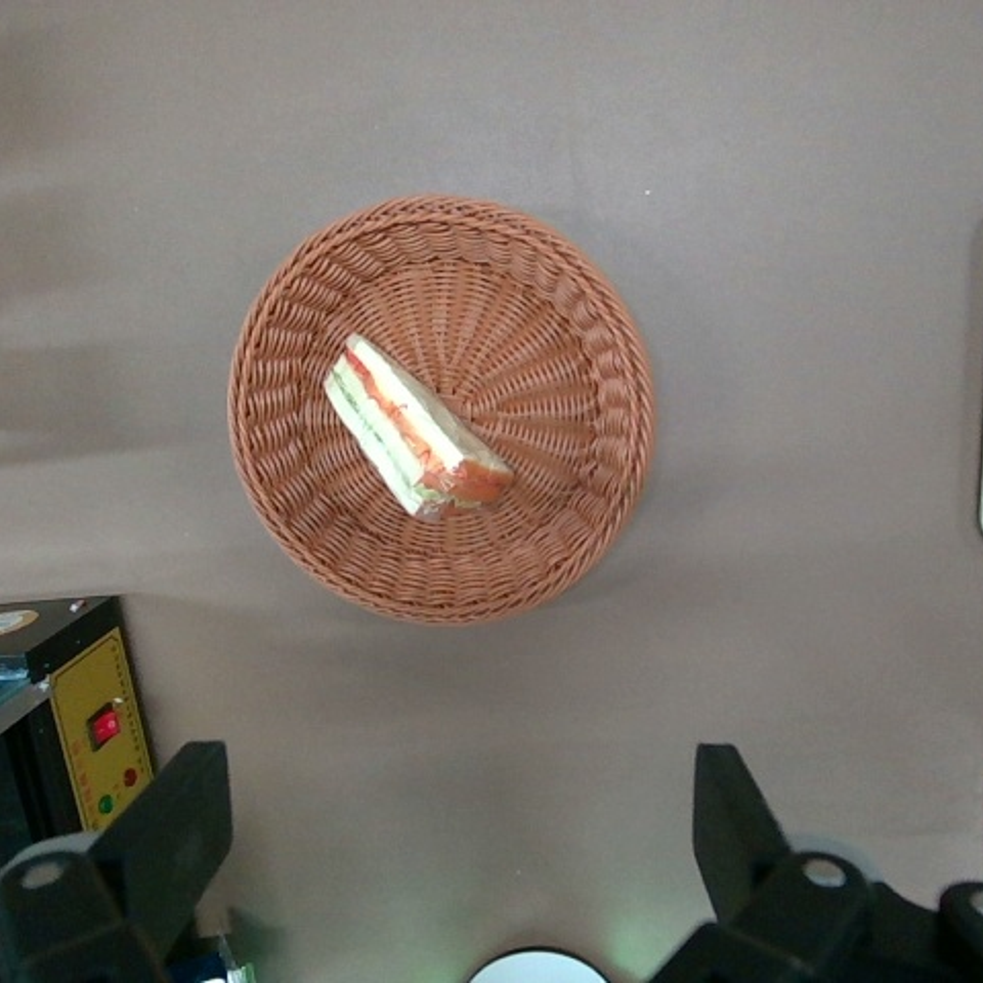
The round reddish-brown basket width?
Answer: 29.2 cm.
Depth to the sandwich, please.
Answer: 49.5 cm.
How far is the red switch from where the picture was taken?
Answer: 59.8 cm.
